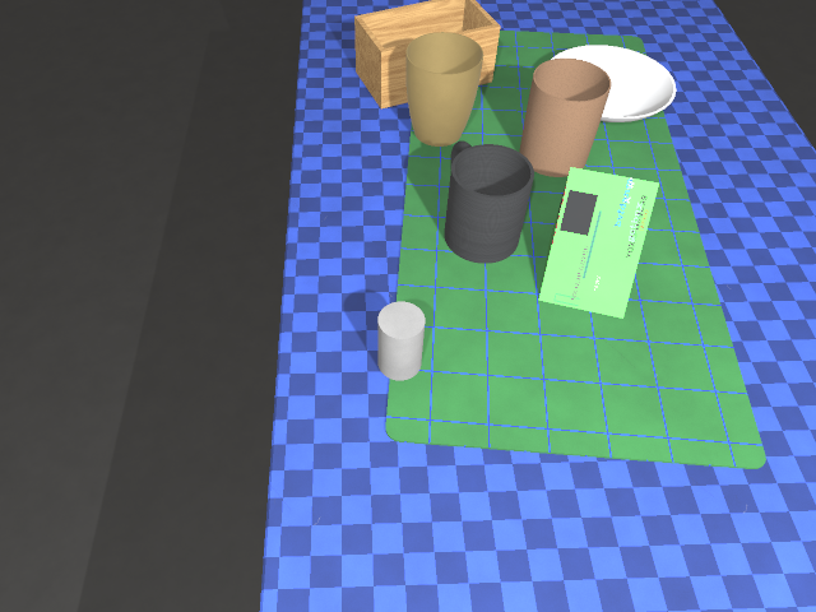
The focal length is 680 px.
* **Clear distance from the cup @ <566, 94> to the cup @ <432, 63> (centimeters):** 5.1
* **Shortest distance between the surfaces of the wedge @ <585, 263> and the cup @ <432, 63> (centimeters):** 15.3
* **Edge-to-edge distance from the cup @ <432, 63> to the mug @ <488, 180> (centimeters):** 5.7
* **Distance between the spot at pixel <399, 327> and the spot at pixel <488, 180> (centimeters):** 20.3
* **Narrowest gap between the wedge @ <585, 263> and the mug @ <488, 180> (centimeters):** 2.8
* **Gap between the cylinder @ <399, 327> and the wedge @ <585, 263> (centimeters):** 12.2
